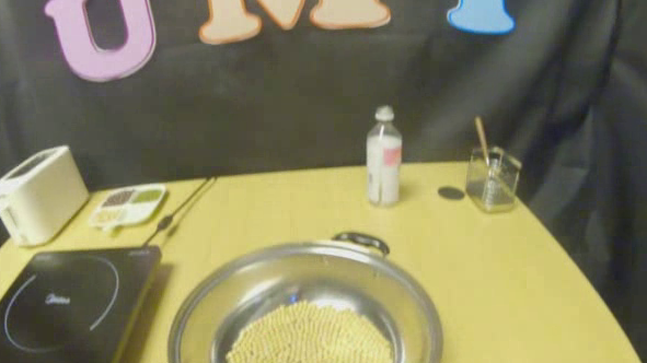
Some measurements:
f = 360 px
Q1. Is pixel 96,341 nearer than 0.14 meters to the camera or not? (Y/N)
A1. N

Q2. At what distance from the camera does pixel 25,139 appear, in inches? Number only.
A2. 23.8

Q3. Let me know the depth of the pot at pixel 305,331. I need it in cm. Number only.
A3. 37.1

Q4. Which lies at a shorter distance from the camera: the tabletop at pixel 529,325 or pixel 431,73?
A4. tabletop at pixel 529,325

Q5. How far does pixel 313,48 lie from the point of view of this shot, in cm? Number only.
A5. 65.9

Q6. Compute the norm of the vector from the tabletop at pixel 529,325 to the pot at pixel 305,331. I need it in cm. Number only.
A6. 28.9

